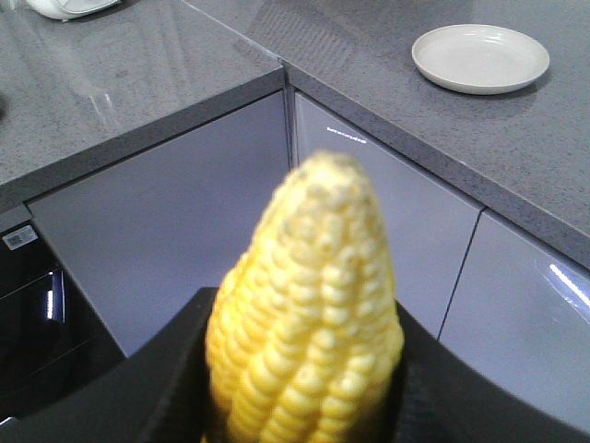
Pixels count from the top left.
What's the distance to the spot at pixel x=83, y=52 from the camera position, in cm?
90.2 cm.
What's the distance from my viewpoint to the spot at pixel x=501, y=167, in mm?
575 mm.
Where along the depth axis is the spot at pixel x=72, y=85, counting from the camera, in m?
0.807 m.
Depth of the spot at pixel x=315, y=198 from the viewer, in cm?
7.7 cm.
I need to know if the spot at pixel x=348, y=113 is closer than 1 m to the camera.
Yes.
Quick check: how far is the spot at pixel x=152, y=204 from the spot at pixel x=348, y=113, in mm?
380 mm.
